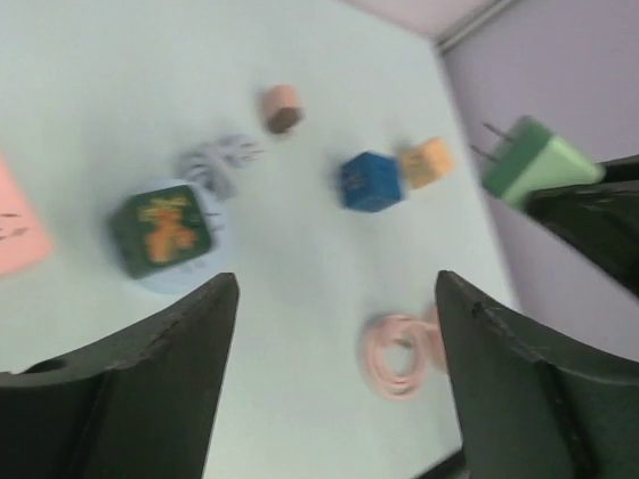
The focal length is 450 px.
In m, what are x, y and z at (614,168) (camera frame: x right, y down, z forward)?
(0.155, -0.037, 0.225)

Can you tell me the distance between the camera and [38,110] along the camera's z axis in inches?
15.16

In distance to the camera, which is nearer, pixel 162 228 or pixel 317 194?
pixel 162 228

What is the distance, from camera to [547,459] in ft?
0.23

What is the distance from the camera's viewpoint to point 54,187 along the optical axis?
1.230 ft

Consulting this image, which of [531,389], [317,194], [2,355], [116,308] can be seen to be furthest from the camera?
[317,194]

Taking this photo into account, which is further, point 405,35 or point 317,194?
point 405,35

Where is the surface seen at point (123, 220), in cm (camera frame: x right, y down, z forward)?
(-14.2, -1.4, 32.9)

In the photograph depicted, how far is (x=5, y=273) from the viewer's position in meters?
0.33

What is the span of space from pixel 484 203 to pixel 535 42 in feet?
0.99

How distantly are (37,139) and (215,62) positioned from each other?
0.22 metres

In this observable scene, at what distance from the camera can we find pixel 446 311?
0.13m

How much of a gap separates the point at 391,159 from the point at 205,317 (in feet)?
1.63

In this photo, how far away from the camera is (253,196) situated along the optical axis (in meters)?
0.50

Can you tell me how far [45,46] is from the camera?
1.326 ft

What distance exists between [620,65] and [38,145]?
0.80 meters

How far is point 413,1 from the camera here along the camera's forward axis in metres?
0.77
